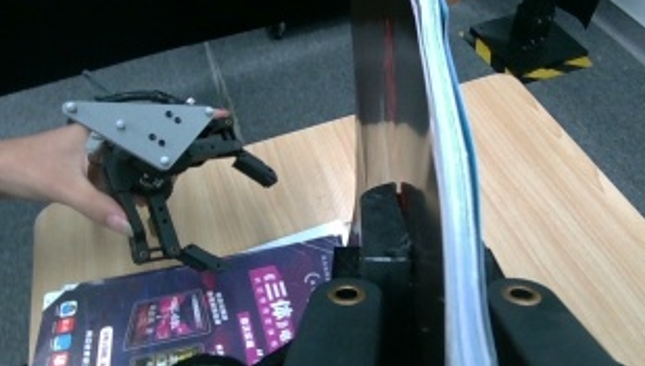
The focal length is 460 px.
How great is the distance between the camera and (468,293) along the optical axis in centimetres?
6.0

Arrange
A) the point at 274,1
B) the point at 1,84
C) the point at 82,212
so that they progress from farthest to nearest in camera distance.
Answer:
the point at 274,1, the point at 1,84, the point at 82,212

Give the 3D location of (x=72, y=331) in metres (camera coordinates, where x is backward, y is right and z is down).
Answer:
(-0.394, -0.207, 0.124)

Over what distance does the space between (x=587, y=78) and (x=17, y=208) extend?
177.4 centimetres

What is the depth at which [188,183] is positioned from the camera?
0.524 m

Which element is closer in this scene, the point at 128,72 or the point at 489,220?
the point at 489,220

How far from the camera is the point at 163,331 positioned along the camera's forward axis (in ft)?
1.267

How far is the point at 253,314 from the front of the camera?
0.386 meters

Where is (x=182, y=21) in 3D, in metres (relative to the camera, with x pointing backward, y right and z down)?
(-1.447, -0.424, -0.493)

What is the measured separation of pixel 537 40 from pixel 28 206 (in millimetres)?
1666

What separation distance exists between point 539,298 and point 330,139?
0.485m

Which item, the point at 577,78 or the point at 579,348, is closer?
the point at 579,348

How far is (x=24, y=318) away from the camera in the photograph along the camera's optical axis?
112.7 cm

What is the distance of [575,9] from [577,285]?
4.310 ft

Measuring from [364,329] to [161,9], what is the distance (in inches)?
59.33

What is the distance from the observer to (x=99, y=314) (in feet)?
1.319

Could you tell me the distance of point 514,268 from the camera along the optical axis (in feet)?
1.376

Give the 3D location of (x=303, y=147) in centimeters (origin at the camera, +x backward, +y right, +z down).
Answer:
(-54.1, -2.0, -4.1)

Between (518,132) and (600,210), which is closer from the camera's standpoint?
(600,210)

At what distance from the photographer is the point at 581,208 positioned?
45.2 centimetres

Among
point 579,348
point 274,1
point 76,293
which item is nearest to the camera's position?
point 579,348

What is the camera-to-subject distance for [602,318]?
38.1cm

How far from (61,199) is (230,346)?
0.172 m
